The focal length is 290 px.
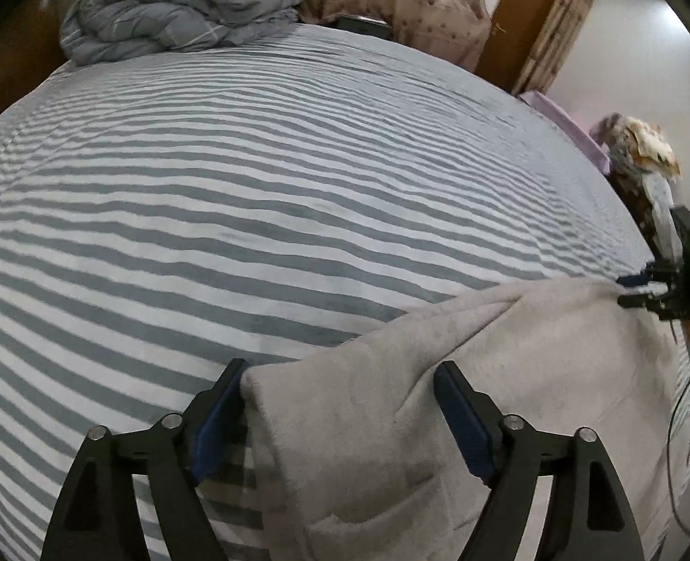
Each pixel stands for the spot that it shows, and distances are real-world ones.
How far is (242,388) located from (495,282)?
0.174 m

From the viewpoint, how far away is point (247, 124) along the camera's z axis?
0.702 ft

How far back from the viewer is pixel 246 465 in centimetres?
8.7

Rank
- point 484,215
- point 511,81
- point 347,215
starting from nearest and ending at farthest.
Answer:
1. point 347,215
2. point 484,215
3. point 511,81

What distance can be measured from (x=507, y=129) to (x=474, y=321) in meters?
0.532

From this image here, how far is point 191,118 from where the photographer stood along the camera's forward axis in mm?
205

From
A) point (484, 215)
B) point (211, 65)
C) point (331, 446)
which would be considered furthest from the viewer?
point (211, 65)

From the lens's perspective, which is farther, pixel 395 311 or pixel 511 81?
pixel 511 81

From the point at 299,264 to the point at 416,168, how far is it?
0.156m

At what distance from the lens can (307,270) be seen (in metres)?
0.148

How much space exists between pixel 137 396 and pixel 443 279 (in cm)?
17.7

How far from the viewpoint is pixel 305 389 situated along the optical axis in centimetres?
10.0

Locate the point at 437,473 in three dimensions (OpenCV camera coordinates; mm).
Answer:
(40, 82, 97)

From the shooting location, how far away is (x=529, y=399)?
4.99 inches

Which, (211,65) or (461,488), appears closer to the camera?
(461,488)

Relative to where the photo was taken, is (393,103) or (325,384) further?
(393,103)

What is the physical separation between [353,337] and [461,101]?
0.556m

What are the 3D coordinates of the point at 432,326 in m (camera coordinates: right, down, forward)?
(0.041, 0.021, 0.128)

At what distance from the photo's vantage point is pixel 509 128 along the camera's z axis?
464 millimetres

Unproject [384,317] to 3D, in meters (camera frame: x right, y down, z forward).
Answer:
(0.020, 0.019, 0.145)

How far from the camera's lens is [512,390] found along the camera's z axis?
0.127m

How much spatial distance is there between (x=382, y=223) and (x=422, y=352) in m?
0.093

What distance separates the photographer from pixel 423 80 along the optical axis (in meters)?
0.473
